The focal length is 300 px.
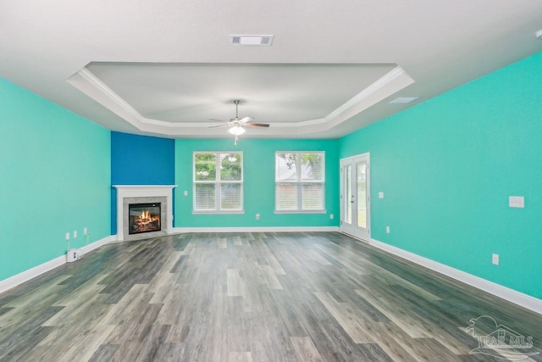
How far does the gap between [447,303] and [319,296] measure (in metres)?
1.39

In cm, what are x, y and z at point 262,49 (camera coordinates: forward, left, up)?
(307, 9, 134)

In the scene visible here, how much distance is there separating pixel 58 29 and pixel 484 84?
4.72 metres

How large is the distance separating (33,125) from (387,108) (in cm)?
561

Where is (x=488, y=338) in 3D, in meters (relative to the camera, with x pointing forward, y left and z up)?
(2.56, -1.85, -1.34)

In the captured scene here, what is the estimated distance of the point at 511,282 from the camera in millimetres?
3412

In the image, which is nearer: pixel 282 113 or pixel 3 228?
pixel 3 228

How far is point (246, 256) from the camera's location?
18.3 feet

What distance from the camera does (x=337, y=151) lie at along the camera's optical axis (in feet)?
28.6

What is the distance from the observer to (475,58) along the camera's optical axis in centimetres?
328

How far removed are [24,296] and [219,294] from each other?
2305 millimetres

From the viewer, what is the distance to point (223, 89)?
197 inches

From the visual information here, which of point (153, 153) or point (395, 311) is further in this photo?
point (153, 153)

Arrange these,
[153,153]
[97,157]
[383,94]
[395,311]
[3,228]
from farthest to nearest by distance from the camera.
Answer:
[153,153] → [97,157] → [383,94] → [3,228] → [395,311]

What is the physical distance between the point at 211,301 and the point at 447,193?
365 cm

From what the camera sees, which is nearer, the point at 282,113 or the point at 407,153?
the point at 407,153

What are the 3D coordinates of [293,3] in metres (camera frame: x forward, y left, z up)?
(2.31, -0.17, 1.36)

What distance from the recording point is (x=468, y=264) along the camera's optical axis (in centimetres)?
402

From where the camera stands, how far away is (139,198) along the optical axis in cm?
763

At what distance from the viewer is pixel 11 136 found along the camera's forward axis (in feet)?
13.0

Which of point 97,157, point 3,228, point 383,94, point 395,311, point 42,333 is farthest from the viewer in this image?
point 97,157

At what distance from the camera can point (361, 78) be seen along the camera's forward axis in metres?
4.51

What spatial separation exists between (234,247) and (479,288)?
4319 millimetres
